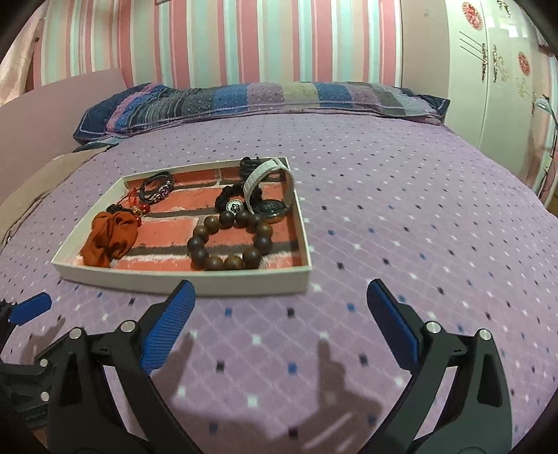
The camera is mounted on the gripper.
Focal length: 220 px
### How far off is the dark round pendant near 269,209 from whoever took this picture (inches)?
10.7 in.

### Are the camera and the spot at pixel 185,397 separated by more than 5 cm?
Yes.

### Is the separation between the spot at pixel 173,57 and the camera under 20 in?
No.

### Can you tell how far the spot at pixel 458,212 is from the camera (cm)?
27.2 cm.

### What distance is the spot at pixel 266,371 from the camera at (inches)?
5.1 in.

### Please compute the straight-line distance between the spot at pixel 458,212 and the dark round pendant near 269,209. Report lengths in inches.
12.5 in.

